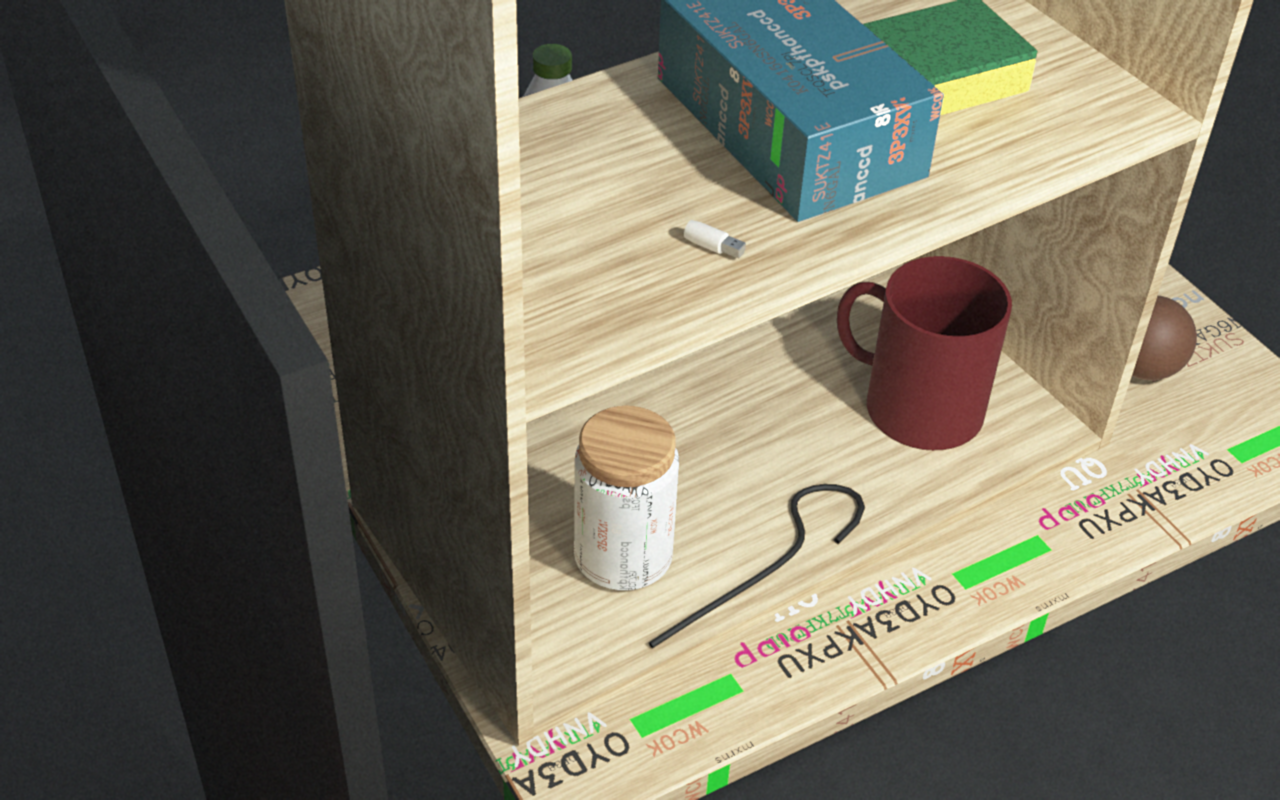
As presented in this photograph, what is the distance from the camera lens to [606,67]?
2.877 m

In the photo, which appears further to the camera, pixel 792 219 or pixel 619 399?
pixel 619 399

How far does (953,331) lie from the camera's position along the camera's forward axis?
129.7cm

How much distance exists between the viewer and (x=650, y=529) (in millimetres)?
1123

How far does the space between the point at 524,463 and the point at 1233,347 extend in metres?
0.720

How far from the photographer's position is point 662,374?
4.330 ft

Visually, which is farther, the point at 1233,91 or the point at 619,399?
the point at 1233,91

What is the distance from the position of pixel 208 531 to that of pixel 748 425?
42.8 centimetres

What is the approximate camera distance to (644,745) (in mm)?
1095

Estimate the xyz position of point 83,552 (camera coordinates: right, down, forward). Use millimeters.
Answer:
(-684, 187, 2099)

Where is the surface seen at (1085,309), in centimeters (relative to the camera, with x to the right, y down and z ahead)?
(32.4, -6.6, 124.5)

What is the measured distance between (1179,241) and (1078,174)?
5.419 ft

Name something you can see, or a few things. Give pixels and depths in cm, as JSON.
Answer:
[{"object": "box", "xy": [801, 97], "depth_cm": 98.1}]

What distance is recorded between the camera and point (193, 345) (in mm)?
839

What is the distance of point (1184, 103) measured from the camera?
108.7 cm

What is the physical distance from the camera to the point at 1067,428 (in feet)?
4.236

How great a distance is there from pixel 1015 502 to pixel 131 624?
1183 mm
